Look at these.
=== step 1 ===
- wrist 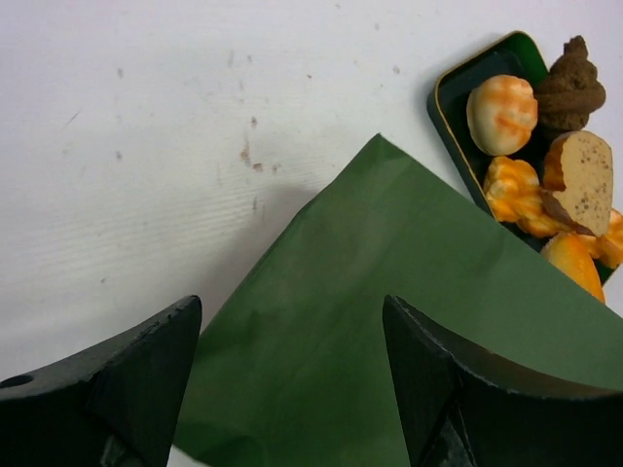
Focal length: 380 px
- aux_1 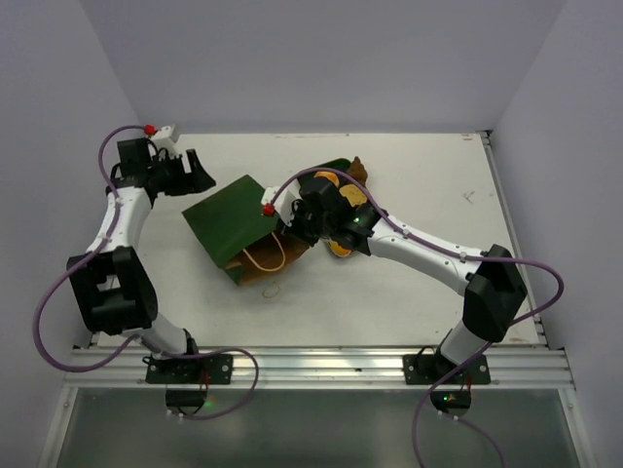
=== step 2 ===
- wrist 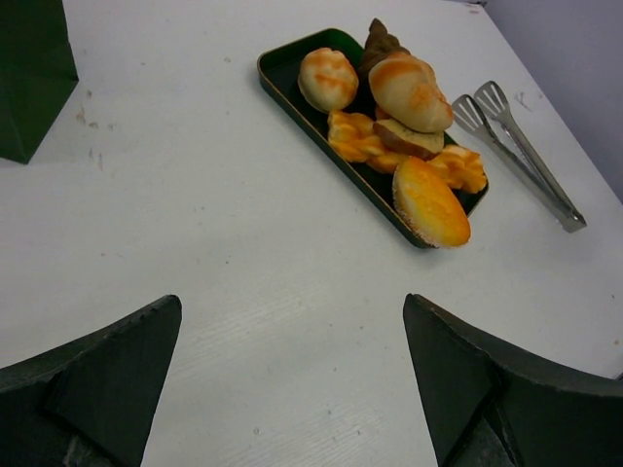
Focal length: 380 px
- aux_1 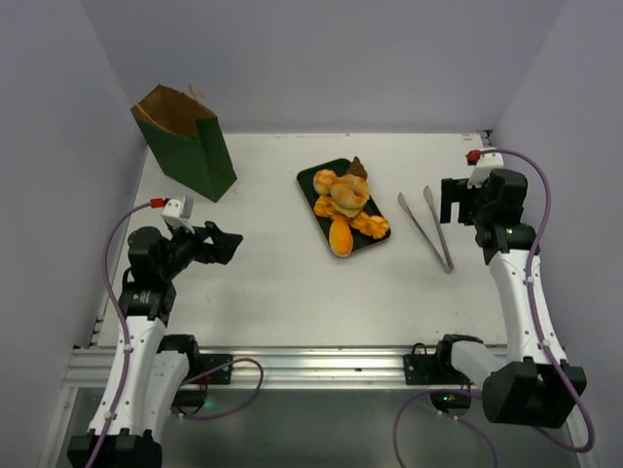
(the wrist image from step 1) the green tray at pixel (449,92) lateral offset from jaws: right: 15.1cm
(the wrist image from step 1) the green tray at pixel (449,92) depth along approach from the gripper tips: 30.0cm
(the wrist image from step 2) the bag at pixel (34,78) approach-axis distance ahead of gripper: 20.8cm
